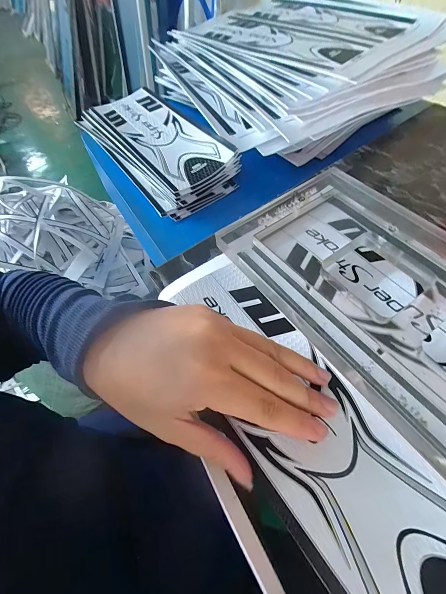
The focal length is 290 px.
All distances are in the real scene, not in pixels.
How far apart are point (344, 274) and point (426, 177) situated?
0.17 m

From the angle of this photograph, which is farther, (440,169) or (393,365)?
(440,169)

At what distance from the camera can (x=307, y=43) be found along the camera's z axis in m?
0.42

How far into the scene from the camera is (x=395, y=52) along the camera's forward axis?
15.08 inches

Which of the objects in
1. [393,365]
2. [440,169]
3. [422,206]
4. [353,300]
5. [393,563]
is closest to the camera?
[393,563]

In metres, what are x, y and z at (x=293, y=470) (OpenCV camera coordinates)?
(0.043, 0.106, 0.179)

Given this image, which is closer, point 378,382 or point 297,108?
point 378,382

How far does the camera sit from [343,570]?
0.15 meters

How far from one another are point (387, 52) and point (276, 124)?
0.635 feet

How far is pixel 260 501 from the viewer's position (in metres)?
0.17

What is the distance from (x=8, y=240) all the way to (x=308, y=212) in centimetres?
66.8

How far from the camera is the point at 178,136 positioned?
39.5cm

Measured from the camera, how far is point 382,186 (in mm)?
313

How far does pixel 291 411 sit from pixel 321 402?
0.03 m

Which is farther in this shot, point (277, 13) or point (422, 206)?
point (277, 13)

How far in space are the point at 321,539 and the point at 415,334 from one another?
0.15m

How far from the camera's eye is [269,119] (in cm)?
34.3

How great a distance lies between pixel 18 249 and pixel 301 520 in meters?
0.72

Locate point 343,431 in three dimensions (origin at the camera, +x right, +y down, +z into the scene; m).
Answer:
(0.077, 0.086, 0.187)

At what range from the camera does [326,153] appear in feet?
1.29

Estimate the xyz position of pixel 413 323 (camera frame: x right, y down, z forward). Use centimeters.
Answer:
(14.0, 1.9, 21.6)

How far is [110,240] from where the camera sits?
0.74 m

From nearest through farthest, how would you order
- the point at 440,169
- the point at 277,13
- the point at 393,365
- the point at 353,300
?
the point at 393,365
the point at 353,300
the point at 440,169
the point at 277,13
